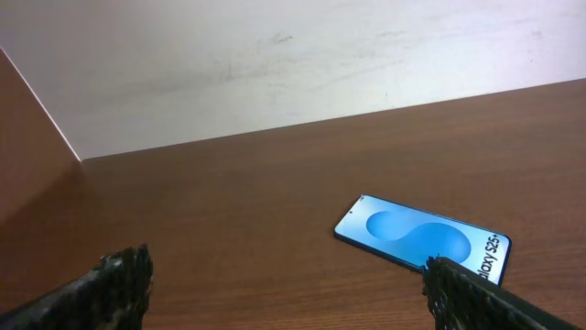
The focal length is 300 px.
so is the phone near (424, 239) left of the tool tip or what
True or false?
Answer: False.
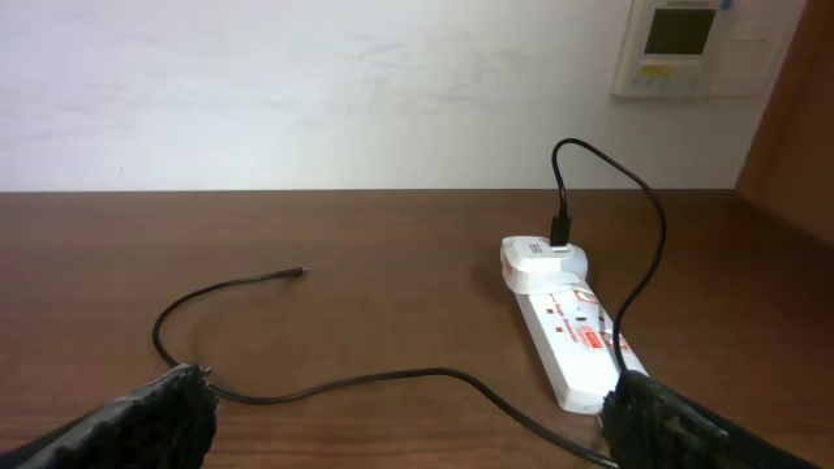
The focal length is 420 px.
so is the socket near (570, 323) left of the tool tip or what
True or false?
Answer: False.
